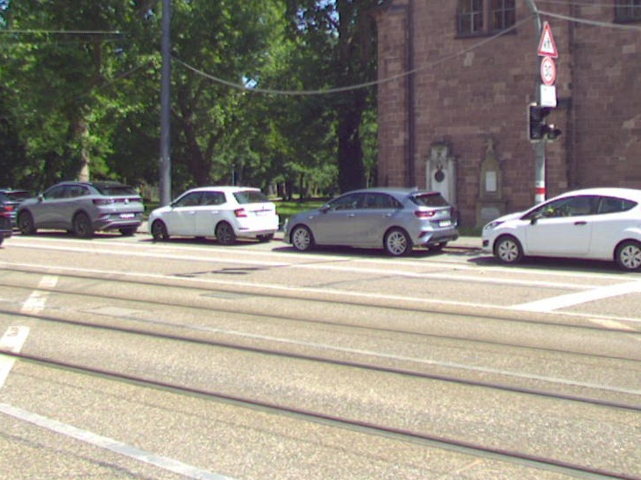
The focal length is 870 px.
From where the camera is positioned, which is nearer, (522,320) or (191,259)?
(522,320)

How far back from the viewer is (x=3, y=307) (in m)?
11.5

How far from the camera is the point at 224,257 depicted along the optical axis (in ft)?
69.3

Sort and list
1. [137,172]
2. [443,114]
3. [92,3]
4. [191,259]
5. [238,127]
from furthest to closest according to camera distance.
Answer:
[137,172] > [238,127] > [92,3] > [443,114] > [191,259]

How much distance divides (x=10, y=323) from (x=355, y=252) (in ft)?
34.1

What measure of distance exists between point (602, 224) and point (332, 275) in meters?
5.08

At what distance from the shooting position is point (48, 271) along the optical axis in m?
17.3

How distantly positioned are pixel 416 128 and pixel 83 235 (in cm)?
1013

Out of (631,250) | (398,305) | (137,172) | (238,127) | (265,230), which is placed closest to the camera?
(398,305)

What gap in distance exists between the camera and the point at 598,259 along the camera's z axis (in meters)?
16.1

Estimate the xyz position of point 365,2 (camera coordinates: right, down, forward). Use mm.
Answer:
(1870, -9458, 35178)

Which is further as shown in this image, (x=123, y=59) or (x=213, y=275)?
(x=123, y=59)

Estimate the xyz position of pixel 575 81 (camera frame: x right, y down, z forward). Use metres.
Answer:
(6.87, -4.15, 23.01)

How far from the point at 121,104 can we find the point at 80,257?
38.2 m

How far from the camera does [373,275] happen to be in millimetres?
16157

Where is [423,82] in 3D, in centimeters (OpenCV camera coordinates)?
(304, -452, 2545)

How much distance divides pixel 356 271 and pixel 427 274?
1427 mm

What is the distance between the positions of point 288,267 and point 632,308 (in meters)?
8.30

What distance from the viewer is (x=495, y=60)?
79.3ft

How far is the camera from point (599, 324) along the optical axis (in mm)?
9724

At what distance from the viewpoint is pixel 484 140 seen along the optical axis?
964 inches

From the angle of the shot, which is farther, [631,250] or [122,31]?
[122,31]

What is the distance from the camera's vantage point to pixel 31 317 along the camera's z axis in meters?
10.4
